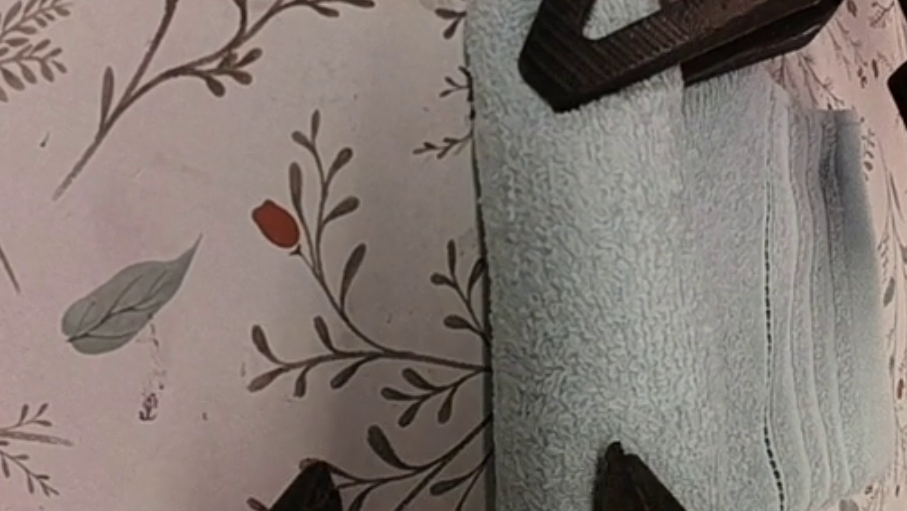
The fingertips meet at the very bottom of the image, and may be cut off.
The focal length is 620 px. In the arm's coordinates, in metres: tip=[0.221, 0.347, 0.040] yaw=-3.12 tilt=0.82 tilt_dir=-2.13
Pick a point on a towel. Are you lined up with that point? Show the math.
Towel: pixel (684, 271)
Going straight down, the gripper lands at: (394, 450)
Gap right in the image ≈ 0.048 m
Gap up in the image ≈ 0.036 m
Image right, in the arm's axes = (cos(yaw), sin(yaw)) = (cos(-3.12), sin(-3.12)) = (-1.000, -0.022)
Image up, in the arm's axes = (-sin(yaw), cos(yaw)) = (0.022, -1.000)
Move = gap right · image right + gap up · image up = 0.048 · (-1.000, -0.022) + 0.036 · (0.022, -1.000) = (-0.047, -0.037) m
Target = tip + move = (0.221, 0.347) + (-0.047, -0.037) = (0.174, 0.310) m
Distance to move = √((-0.047)² + (-0.037)²) = 0.060 m
Lined up (within 0.02 m)? 0.060 ≥ 0.02, so no
